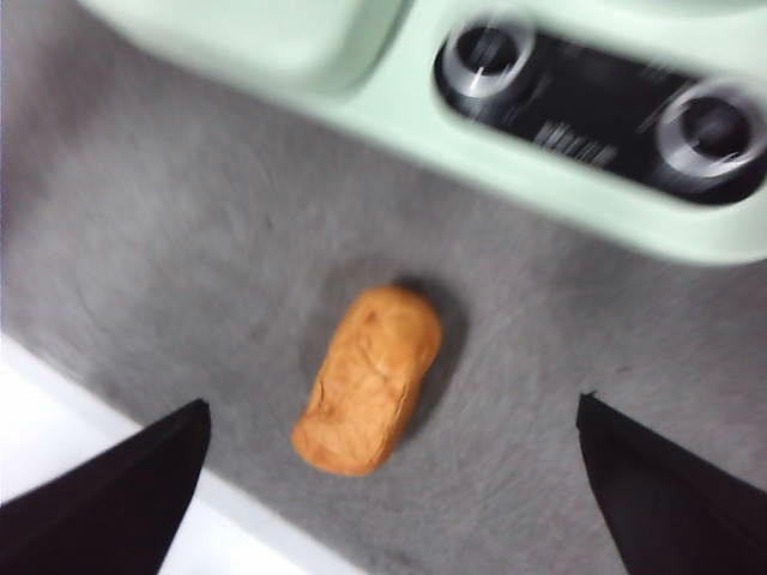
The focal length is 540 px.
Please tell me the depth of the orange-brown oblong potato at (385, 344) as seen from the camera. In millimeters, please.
240 mm

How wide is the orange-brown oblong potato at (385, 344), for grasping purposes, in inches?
1.8 in

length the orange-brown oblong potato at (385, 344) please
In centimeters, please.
9.0 cm

